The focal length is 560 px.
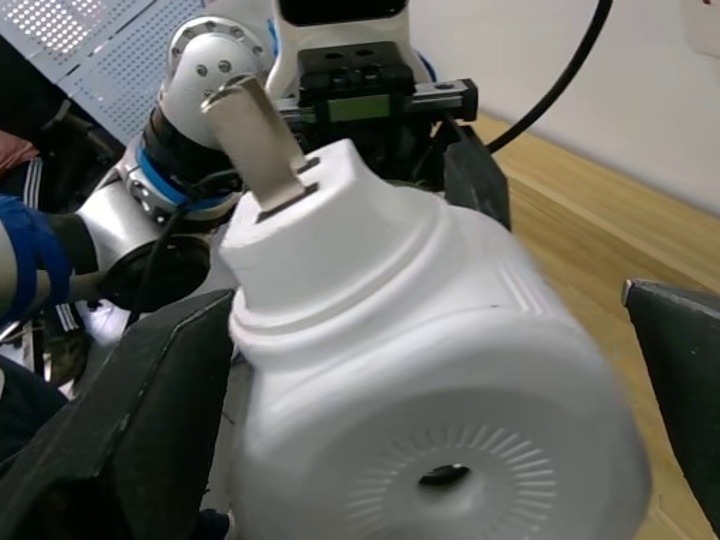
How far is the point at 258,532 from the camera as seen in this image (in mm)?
82

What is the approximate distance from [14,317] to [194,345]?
280 mm

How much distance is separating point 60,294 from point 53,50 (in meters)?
1.13

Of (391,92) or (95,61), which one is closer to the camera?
(391,92)

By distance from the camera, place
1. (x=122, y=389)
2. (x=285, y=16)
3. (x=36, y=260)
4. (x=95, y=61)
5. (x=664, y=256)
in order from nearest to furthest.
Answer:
(x=122, y=389), (x=285, y=16), (x=36, y=260), (x=664, y=256), (x=95, y=61)

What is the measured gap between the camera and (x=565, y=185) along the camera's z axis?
49.8 cm

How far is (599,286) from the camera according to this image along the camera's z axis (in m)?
0.42

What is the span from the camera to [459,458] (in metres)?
0.08

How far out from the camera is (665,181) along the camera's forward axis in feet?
1.56

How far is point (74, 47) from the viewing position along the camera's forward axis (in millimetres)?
1209

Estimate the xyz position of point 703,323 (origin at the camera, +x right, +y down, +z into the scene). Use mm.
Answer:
(49, 8, 76)

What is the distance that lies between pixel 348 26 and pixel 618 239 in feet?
1.09

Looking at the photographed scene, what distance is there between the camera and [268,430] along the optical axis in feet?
0.24

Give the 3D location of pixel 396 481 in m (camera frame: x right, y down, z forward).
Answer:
(0.005, 0.030, 0.079)

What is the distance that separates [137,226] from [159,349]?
0.28m

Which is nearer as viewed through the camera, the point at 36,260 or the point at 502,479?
the point at 502,479

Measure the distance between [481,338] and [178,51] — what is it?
10.63 inches

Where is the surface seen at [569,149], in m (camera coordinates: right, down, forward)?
(0.226, -0.130, 0.577)

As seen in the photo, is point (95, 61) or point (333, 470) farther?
point (95, 61)

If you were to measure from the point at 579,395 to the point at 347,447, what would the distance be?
0.104 feet

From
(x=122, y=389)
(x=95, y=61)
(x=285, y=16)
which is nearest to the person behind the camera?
(x=122, y=389)

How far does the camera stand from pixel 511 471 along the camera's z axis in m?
0.08

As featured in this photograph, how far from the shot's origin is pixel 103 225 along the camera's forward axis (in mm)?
331
